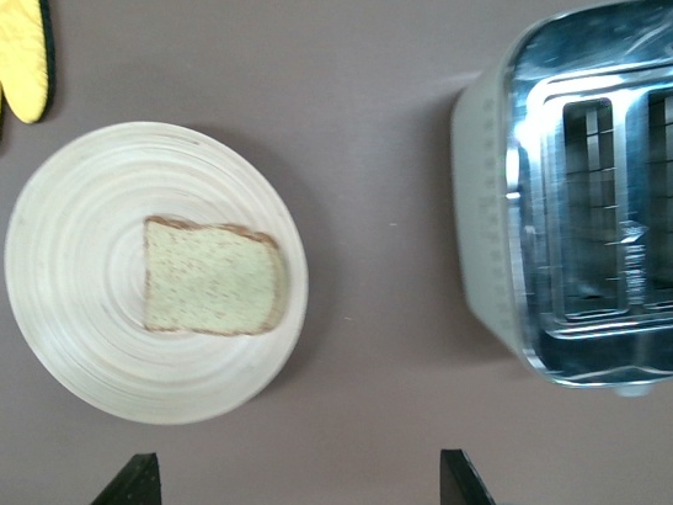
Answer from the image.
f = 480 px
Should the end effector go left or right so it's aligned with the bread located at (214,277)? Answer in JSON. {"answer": "left"}
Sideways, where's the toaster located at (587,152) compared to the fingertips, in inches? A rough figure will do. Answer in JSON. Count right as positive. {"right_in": 7}
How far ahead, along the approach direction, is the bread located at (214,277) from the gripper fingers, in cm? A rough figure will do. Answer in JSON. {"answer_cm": 32}
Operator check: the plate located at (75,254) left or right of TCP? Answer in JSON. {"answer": "left"}
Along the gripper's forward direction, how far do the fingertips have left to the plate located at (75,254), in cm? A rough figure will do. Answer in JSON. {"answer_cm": 34}
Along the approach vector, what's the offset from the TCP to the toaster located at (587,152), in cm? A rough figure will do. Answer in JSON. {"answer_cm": 17}
